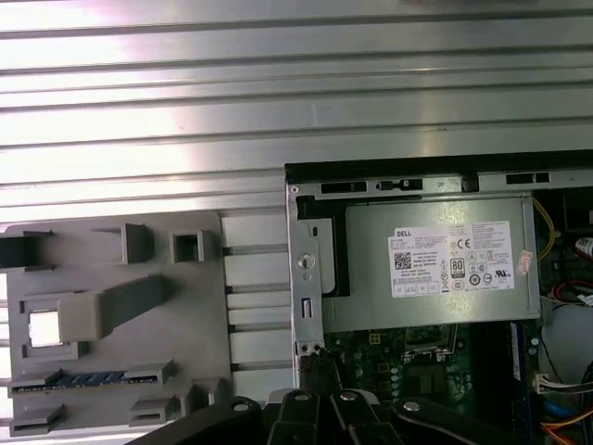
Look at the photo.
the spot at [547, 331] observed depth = 0.375 metres
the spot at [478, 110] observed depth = 0.388 metres
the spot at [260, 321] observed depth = 0.374 metres
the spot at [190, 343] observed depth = 0.366 metres
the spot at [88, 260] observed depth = 0.365 metres
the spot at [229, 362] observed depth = 0.366 metres
